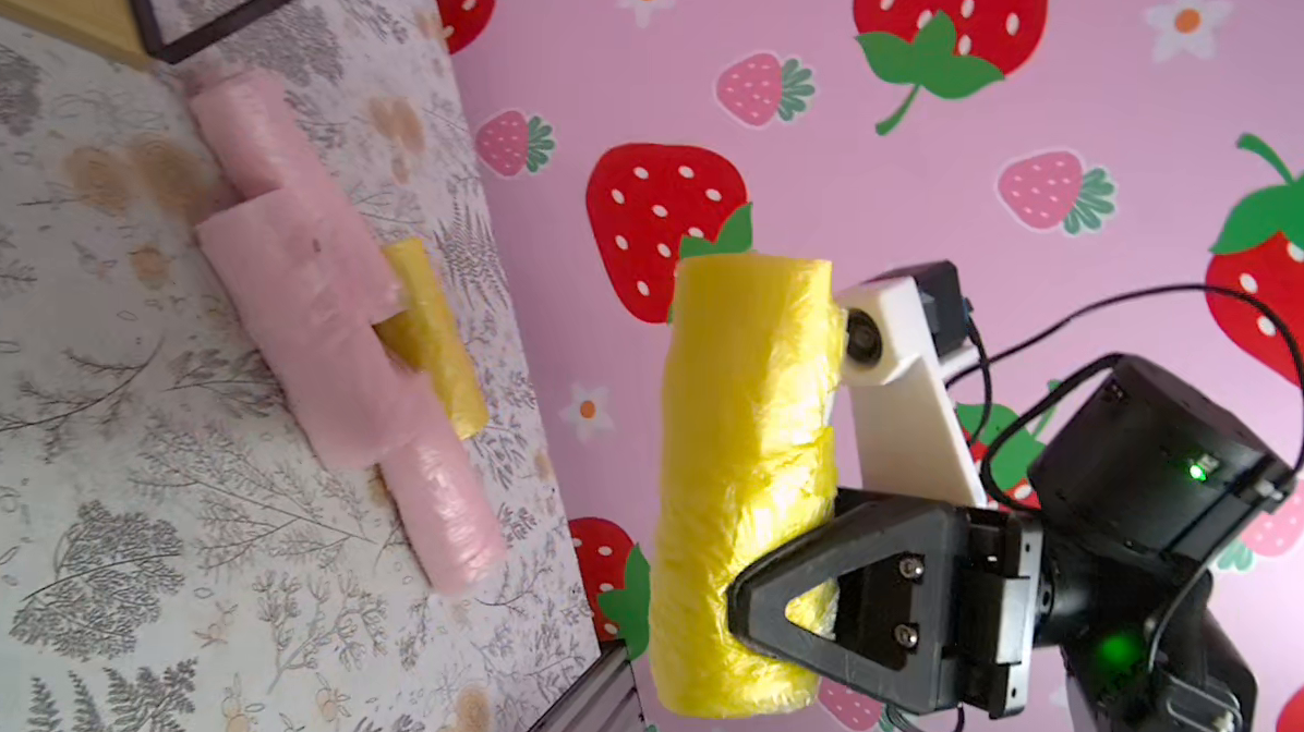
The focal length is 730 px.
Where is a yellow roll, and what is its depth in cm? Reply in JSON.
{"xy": [752, 317], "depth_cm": 20.6}
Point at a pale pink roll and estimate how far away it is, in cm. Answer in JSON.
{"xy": [447, 512], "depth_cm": 46.9}
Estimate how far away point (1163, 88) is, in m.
0.611
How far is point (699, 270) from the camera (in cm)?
21.4
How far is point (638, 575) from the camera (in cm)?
76.9
